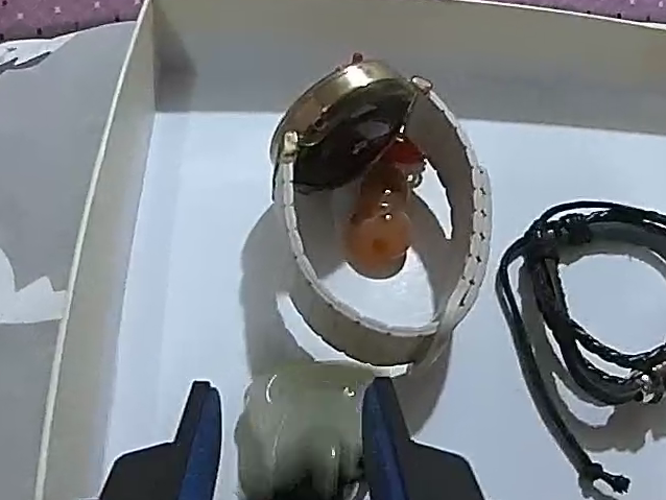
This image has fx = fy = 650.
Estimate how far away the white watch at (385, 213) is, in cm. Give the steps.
True size ≈ 7.7 cm
Opposite edges: (357, 60), (412, 362)
Apparent size = √((412 − 357)² + (362 − 60)²) = 307 px
Distance from the camera = focal length × true size / apparent size = 650 × 7.7 / 307 = 16.3 cm
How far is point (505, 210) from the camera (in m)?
0.192
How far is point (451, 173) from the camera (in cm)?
17.3
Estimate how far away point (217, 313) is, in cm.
16.8
